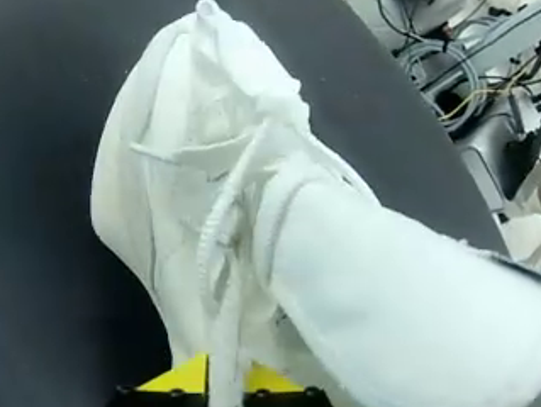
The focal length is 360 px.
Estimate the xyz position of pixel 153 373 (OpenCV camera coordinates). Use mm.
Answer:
(-74, 112, 206)

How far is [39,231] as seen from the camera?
0.657 ft

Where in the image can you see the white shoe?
(226, 221)

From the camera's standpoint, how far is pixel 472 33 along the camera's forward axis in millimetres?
826

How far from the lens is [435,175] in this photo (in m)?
0.279

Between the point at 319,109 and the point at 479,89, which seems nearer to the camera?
the point at 319,109

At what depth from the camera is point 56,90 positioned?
0.215m

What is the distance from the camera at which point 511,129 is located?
89.2 centimetres

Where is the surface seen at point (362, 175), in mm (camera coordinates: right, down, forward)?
(68, -21, 260)

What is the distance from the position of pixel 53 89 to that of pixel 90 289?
0.147 m

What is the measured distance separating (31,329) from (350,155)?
10.17 inches

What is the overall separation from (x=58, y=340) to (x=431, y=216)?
293mm

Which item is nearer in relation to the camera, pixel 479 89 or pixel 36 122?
pixel 36 122

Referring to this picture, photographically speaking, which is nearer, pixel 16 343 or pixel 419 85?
pixel 16 343

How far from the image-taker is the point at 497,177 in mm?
853

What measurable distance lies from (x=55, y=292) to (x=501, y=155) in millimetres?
1069

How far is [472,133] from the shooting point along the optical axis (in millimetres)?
907

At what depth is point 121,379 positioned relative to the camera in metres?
0.200
